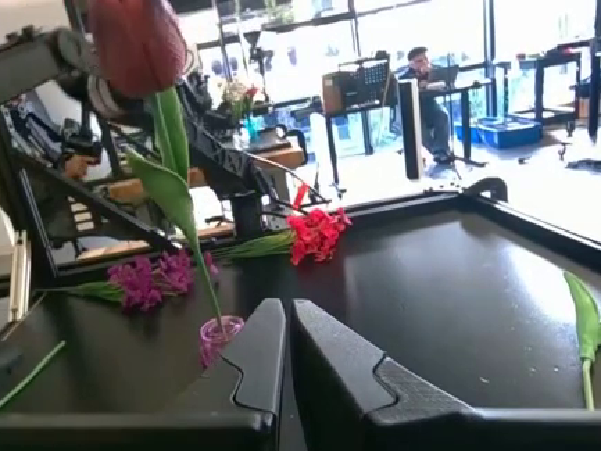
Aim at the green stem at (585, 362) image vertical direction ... Down.
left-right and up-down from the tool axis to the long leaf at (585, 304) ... Right by 28.0 centimetres; down by 12.7 centimetres.
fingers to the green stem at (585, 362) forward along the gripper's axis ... 20.8 centimetres.
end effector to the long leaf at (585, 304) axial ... 25.3 centimetres.
